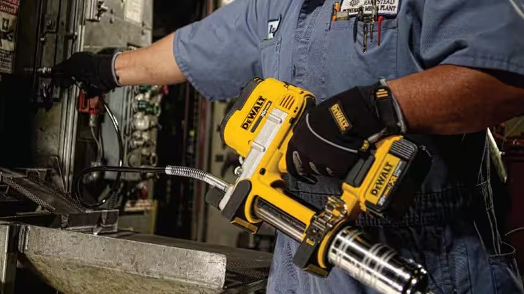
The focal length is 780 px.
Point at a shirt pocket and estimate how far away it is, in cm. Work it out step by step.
Pixel: (355, 57)
Endpoints: (326, 70), (396, 37)
Span in the image = √((396 − 326)² + (70 − 37)²) = 77 px
True span ≈ 12.3 cm
Distance = focal length × true span ÷ span in the image = 780 × 12.3 ÷ 77 = 124.6 cm
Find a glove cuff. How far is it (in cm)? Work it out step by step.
Pixel: (385, 107)
Endpoints: (372, 84), (401, 133)
Span in the image = √((401 − 372)² + (133 − 84)²) = 57 px
True span ≈ 7.9 cm
Distance = focal length × true span ÷ span in the image = 780 × 7.9 ÷ 57 = 108.1 cm
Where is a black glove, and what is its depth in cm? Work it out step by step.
Pixel: (340, 131)
Endpoints: (288, 168), (393, 98)
Span in the image = √((393 − 288)² + (168 − 98)²) = 126 px
True span ≈ 17.9 cm
Distance = focal length × true span ÷ span in the image = 780 × 17.9 ÷ 126 = 110.8 cm
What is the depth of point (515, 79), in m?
1.088
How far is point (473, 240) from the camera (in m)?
1.194
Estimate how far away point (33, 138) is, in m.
1.774
